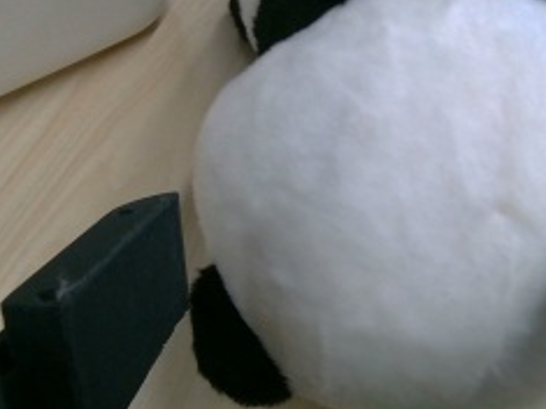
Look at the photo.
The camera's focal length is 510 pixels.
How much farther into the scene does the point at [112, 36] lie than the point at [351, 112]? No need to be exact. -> about 130 millimeters
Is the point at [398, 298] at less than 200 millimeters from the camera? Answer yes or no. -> yes
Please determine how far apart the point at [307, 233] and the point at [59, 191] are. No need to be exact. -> about 142 millimeters
